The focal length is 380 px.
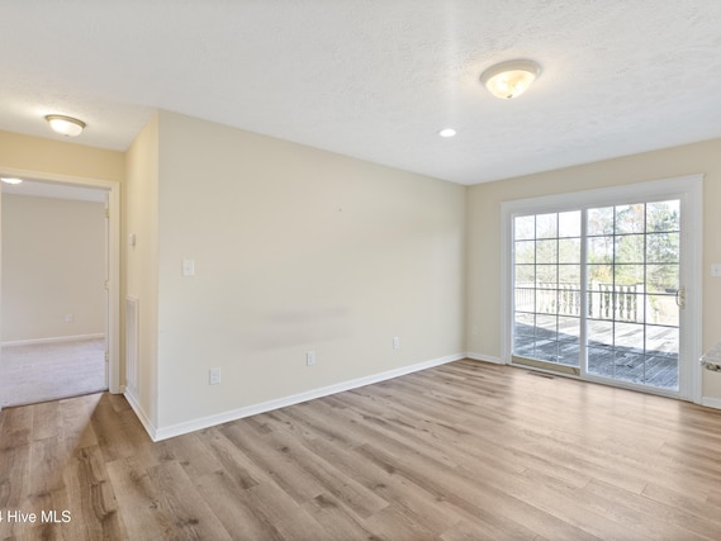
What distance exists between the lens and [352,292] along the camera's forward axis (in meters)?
4.07

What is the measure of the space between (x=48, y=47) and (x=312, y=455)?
289 cm

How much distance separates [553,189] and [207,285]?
404cm

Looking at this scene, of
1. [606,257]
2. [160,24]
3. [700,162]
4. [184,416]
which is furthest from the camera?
[606,257]

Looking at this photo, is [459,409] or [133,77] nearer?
[133,77]

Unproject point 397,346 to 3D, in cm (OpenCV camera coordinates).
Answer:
(44, 92, 453)

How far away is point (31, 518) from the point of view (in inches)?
76.0

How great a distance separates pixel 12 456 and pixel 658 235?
5.77 m

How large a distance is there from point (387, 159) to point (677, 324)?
3.38m

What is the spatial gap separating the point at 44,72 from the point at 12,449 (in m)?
2.54

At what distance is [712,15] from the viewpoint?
1.77m

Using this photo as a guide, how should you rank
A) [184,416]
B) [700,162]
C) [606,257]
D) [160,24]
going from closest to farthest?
[160,24] < [184,416] < [700,162] < [606,257]

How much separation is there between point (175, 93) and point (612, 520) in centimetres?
362

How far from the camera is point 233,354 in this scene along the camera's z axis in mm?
3197

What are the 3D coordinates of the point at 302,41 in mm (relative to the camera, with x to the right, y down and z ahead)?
(-309, -1216, 2000)

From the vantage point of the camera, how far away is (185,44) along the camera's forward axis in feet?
6.66

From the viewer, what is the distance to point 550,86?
2482 millimetres

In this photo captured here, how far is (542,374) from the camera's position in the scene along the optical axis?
4.55 metres

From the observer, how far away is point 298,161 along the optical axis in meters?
3.62

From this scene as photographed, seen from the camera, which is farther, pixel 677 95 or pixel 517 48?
pixel 677 95

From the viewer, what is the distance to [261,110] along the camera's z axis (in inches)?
113

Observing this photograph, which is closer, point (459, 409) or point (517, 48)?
point (517, 48)

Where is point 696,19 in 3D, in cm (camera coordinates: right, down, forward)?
(161, -120, 180)
